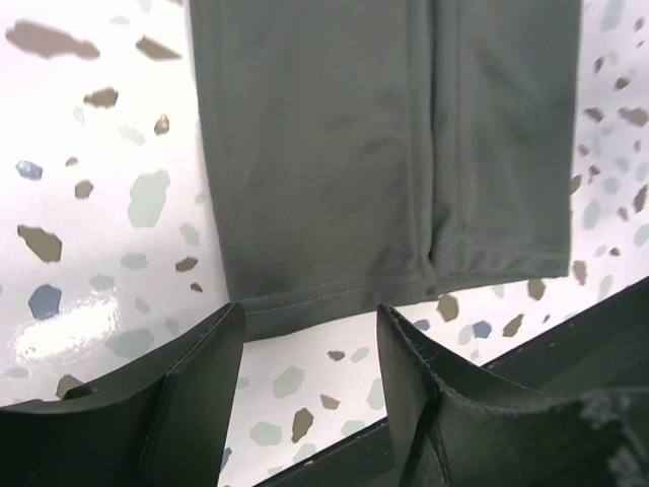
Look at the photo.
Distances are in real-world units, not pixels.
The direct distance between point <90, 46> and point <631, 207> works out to 34.7 cm.
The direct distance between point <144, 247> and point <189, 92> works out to 7.3 cm.
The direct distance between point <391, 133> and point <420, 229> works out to 5.6 cm.
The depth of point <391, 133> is 21.3 cm.
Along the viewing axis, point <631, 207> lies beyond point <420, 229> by 5.9 cm.
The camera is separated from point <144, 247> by 18.0 cm.
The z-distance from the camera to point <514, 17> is 22.9 cm.
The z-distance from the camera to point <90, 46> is 16.2 cm.
